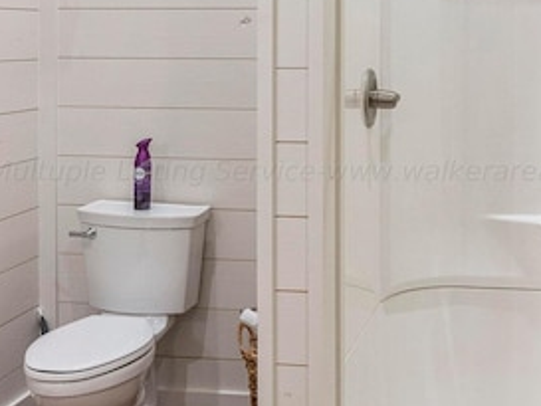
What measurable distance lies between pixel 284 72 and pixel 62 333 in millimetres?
1144

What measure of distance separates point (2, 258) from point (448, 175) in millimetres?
1339

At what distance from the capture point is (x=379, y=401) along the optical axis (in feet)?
10.1

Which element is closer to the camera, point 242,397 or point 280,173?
point 280,173

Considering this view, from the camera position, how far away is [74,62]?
12.1 feet

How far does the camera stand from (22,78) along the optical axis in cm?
356

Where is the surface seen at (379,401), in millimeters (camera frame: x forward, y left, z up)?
(3065, -280, -511)

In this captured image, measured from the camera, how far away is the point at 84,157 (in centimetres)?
372

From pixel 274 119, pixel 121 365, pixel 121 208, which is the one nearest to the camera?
pixel 274 119

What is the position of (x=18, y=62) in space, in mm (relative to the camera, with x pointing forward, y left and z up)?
(3526, 764, 427)

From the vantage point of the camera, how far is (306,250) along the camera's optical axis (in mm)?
2447

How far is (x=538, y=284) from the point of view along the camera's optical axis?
3376 millimetres

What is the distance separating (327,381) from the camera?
251 centimetres

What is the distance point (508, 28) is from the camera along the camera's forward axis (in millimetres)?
3380

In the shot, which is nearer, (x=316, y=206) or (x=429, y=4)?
(x=316, y=206)

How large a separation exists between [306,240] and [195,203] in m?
1.25

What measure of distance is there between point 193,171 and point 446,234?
81 cm

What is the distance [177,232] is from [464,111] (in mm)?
910

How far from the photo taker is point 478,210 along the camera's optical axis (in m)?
3.43

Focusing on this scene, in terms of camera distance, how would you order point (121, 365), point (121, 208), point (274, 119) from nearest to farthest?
point (274, 119), point (121, 365), point (121, 208)

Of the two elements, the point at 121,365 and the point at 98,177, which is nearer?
the point at 121,365

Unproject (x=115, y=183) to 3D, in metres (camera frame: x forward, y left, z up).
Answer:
(3.71, 0.49, 0.06)

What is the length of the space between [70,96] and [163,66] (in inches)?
12.7
